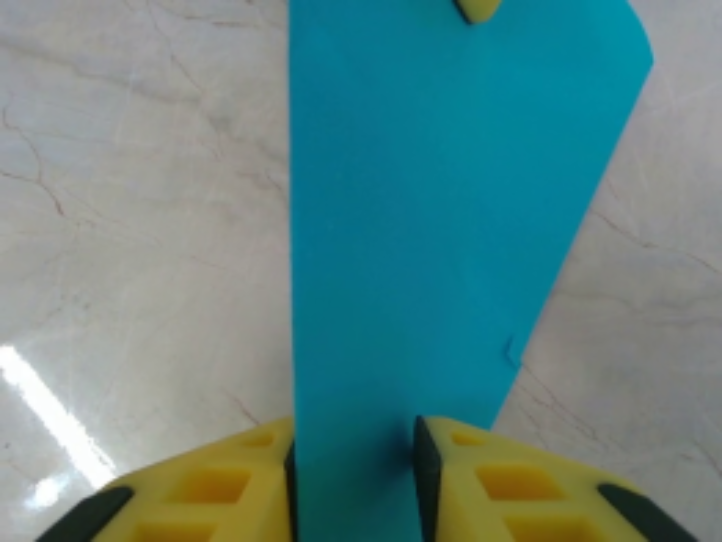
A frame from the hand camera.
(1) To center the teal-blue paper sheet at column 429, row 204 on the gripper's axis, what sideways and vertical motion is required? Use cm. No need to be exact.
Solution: The offset is 2 cm to the right and 4 cm up.
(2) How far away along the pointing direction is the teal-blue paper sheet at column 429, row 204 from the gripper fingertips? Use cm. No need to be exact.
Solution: Something like 5 cm.
